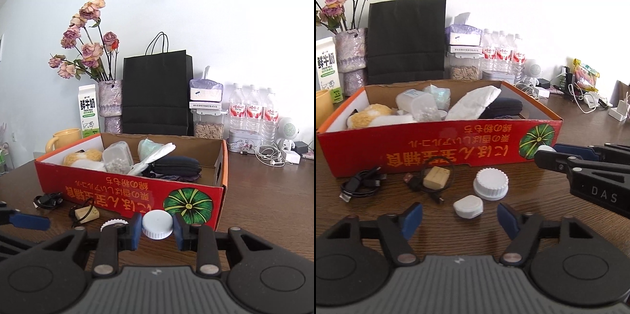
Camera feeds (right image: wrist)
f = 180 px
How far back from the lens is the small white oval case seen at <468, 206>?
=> 172 millimetres
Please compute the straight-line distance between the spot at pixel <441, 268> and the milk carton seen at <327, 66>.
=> 627 millimetres
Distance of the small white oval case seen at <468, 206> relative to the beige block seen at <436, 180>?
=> 49 millimetres
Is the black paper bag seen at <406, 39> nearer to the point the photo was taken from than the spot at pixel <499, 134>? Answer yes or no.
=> No
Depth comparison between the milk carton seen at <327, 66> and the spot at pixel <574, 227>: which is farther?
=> The milk carton seen at <327, 66>
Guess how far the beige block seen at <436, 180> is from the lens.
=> 195 millimetres
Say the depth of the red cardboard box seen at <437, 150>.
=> 208 millimetres
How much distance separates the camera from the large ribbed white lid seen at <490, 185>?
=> 195 millimetres
